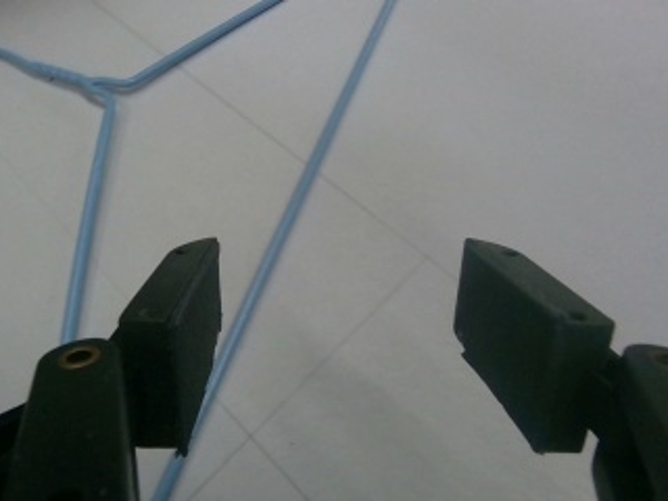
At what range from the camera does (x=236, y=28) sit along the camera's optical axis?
0.24 meters

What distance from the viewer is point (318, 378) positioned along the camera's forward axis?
15.5cm

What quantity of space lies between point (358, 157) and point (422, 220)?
0.04 m

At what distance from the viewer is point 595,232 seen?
191mm

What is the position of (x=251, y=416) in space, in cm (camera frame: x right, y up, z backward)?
(-2.7, -5.5, -14.8)

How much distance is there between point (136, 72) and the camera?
0.22 m

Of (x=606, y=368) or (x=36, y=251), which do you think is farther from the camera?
(x=36, y=251)

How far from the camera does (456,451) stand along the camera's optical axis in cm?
14.8

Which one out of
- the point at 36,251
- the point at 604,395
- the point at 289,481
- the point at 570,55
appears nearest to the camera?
the point at 604,395

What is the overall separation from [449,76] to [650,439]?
205 mm

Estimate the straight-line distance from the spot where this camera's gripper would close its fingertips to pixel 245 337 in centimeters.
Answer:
6.2

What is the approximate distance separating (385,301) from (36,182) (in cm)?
15.5

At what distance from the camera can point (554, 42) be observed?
24.7 centimetres

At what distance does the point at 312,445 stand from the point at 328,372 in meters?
0.02

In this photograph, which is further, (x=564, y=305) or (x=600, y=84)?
(x=600, y=84)

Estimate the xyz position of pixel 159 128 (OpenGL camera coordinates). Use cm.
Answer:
(-8.1, 5.6, -20.3)

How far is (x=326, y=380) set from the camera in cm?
15.5

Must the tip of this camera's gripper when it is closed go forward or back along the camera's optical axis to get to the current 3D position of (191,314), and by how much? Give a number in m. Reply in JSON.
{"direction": "back", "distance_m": 0.038}

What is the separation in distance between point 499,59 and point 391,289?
5.67 inches

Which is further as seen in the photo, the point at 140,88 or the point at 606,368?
the point at 140,88

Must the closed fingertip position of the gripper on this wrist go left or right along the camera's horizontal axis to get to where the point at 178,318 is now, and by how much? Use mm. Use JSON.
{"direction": "left", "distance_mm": 24}

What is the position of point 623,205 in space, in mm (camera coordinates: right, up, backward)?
(120, 19, -198)

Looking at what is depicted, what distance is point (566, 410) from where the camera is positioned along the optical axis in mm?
75

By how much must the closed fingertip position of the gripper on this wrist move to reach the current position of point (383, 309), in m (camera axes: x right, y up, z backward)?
(0.018, -0.016, -0.057)

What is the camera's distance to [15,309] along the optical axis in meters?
0.16

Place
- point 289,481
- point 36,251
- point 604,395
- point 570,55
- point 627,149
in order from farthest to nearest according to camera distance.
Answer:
point 570,55, point 627,149, point 36,251, point 289,481, point 604,395

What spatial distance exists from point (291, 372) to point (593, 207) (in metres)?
0.14
